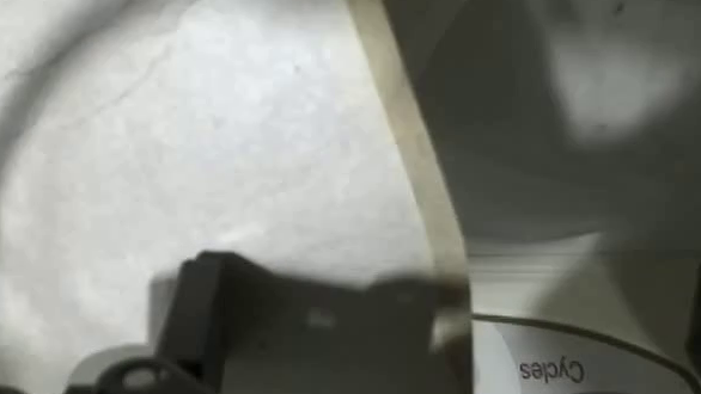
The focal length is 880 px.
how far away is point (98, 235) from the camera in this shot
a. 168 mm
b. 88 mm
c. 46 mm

a. 168 mm

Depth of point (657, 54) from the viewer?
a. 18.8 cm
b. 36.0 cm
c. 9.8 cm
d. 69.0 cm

b. 36.0 cm

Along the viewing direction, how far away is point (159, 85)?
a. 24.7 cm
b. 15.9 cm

b. 15.9 cm

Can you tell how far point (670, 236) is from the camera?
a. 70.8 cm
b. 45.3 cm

b. 45.3 cm

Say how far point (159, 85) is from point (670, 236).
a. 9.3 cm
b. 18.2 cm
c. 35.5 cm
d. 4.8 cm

c. 35.5 cm

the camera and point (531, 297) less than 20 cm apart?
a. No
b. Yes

a. No

